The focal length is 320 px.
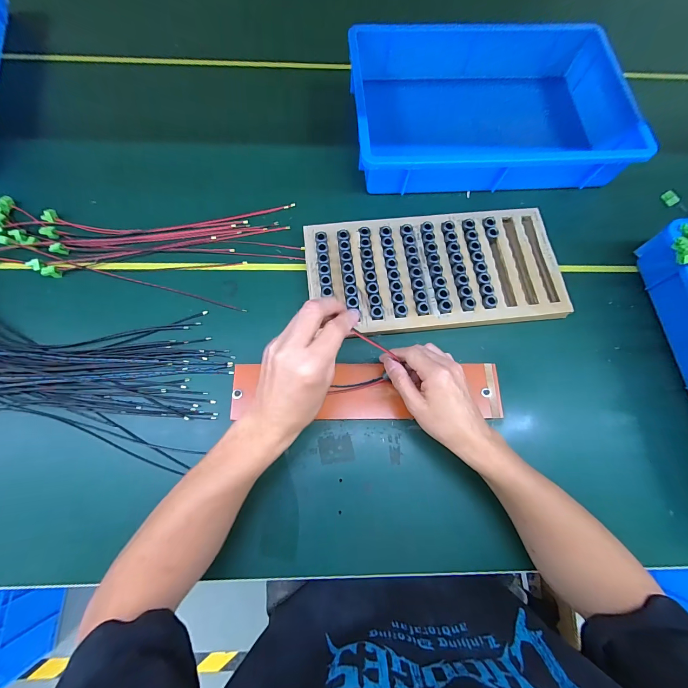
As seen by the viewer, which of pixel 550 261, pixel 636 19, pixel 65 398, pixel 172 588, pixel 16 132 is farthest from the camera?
pixel 636 19

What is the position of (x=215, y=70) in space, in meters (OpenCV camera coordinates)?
(-0.263, -0.559, 0.658)

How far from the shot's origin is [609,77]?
510 millimetres

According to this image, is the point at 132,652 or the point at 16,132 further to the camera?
the point at 16,132

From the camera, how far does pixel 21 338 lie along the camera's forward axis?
430 millimetres

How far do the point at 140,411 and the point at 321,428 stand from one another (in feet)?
0.755

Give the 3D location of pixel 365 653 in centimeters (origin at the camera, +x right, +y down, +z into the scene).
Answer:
(1.9, 27.0, 28.2)

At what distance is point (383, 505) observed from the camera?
1.293 ft

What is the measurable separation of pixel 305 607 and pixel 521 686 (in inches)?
8.08

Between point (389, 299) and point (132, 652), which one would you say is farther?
point (389, 299)

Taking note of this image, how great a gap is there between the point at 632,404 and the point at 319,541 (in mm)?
445

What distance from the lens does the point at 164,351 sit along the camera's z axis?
16.95 inches

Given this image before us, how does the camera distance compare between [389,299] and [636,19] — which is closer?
[389,299]

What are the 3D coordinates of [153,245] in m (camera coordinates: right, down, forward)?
(-0.284, -0.147, 0.481)

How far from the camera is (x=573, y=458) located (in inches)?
16.70

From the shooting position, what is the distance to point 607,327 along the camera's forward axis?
1.488 ft

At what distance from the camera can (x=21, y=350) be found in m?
0.421

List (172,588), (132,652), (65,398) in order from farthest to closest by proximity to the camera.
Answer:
1. (65,398)
2. (172,588)
3. (132,652)

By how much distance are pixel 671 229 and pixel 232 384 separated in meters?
0.613

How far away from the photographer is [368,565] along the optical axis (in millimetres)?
381

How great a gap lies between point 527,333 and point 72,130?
30.89 inches

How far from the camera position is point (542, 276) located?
461 millimetres

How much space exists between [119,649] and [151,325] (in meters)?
0.337
